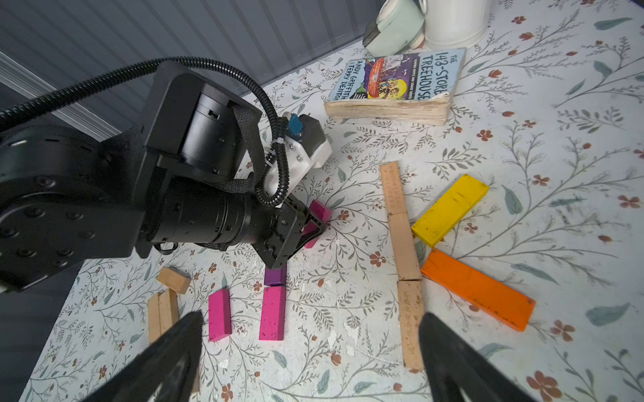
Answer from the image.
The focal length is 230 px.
The lateral move that lines the hand up with the orange block near (x=477, y=288) is 16 cm to the right.
Ignoring sideways offset, the yellow block near (x=449, y=208) is ahead of the fingertips along the gripper's axis by 17 cm.
